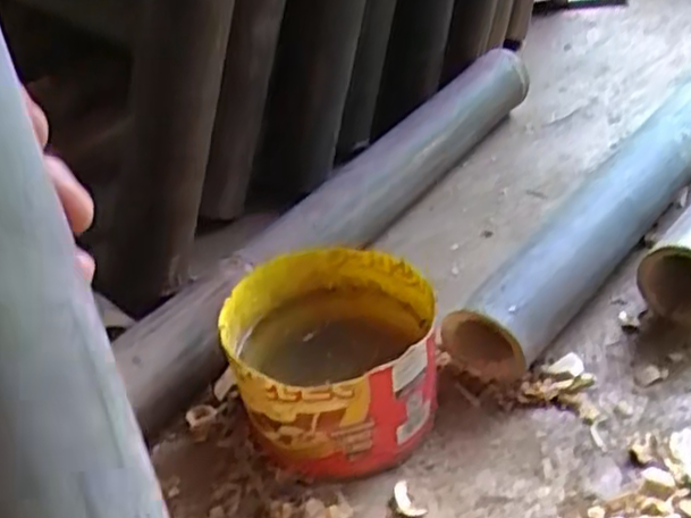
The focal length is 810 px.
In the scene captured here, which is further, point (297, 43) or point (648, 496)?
point (297, 43)

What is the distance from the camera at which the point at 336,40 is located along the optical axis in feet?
2.335

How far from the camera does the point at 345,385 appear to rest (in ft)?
1.705

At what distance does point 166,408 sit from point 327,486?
0.487 ft

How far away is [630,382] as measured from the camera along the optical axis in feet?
1.967

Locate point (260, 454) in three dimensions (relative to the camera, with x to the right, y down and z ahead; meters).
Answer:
(-0.062, 0.143, 0.595)

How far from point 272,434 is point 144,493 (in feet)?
1.210

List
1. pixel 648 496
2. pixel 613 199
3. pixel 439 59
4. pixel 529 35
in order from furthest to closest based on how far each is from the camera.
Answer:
pixel 529 35
pixel 439 59
pixel 613 199
pixel 648 496

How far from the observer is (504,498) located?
0.546 m

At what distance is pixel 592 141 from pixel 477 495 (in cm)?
41.7

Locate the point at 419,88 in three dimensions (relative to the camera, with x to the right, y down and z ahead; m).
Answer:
(0.076, -0.177, 0.840)

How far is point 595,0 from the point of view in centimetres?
102.6

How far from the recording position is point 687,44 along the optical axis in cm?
94.5

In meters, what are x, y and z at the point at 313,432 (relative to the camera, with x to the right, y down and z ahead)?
(-0.021, 0.117, 0.549)

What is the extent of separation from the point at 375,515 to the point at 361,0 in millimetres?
426

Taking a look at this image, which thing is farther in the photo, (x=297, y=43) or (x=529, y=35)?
(x=529, y=35)

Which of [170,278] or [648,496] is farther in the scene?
[170,278]

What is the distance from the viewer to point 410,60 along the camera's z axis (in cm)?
80.5

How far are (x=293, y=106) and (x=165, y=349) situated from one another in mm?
255

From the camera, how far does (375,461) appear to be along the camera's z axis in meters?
0.571

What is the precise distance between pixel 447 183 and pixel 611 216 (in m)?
0.196

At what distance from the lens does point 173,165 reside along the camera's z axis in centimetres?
75.0

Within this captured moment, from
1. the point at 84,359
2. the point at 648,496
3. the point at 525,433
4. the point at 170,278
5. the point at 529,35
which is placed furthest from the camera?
the point at 529,35
